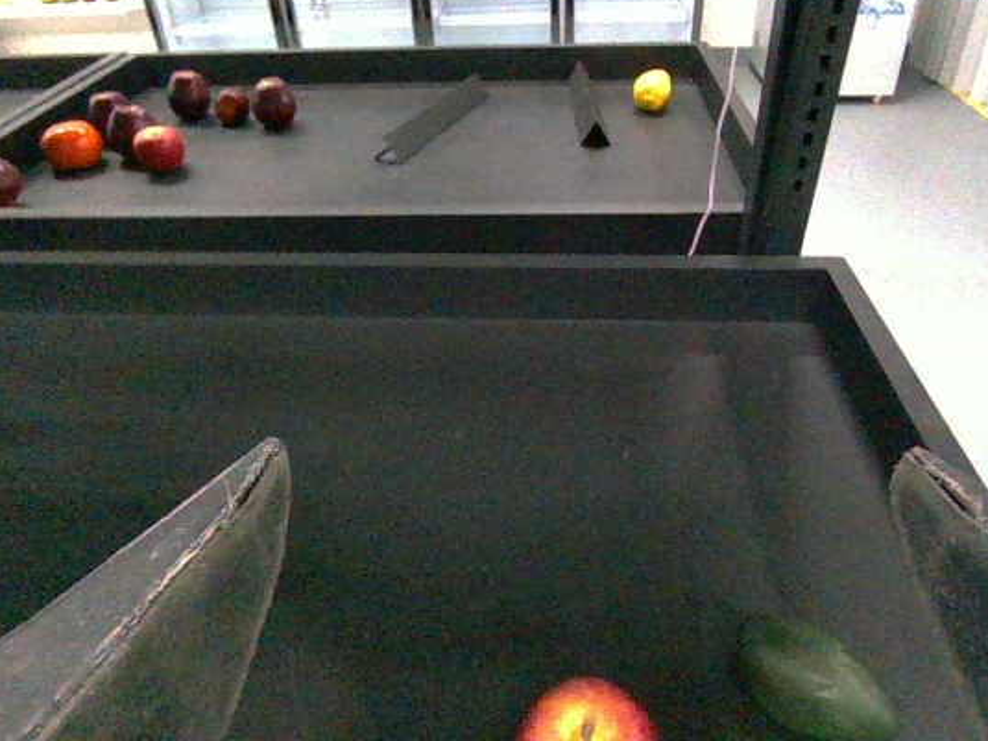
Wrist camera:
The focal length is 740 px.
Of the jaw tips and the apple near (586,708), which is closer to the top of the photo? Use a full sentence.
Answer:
The jaw tips are nearer the top of the photo than the apple near (586,708).
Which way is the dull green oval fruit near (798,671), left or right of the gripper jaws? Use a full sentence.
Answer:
Aligning the TCP with the dull green oval fruit near (798,671) requires a shift to the right.
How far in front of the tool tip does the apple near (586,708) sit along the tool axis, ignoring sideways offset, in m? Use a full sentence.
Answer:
Ignoring sideways offset, the apple near (586,708) is ahead of the fingertips along the gripper's pointing direction by 0.162 m.
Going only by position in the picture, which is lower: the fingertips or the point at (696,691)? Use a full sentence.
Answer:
In the picture, the point at (696,691) appears lower than the fingertips.
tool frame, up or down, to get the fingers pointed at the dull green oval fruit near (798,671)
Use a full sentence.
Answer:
To aim directly at the dull green oval fruit near (798,671), the end effector must shift, in its own frame, down.
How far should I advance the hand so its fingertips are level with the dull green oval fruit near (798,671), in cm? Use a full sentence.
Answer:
Along where the gripper points, the separation between its tips and the dull green oval fruit near (798,671) is 18.7 cm.
